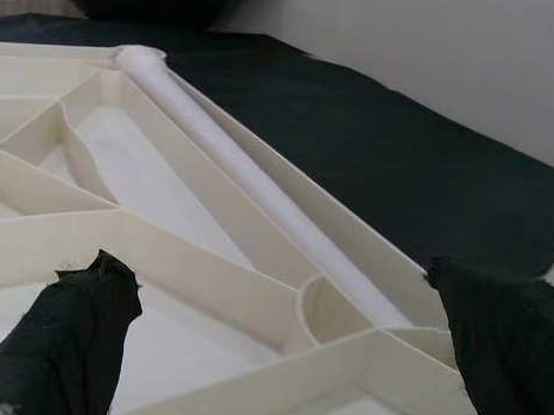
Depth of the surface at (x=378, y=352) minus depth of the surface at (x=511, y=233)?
approx. -19.0cm
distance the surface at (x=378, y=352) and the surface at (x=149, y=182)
approx. 19.8cm
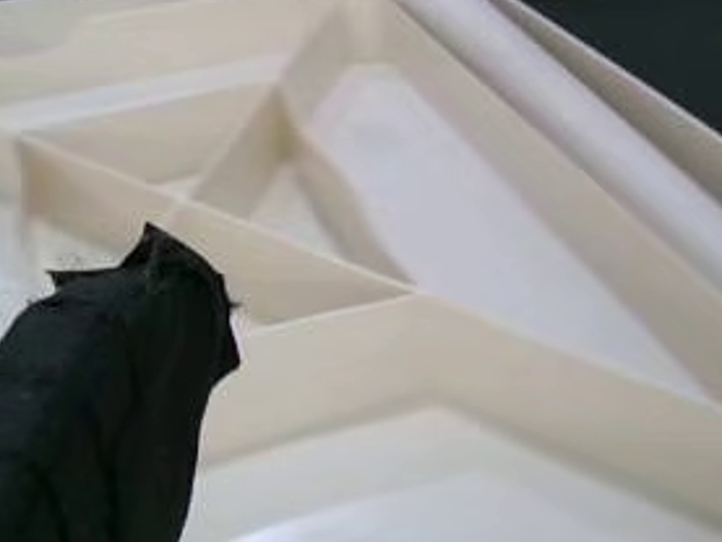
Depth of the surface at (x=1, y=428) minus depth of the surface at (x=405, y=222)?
approx. -29.5cm
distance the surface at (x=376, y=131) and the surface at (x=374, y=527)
approx. 20.0cm
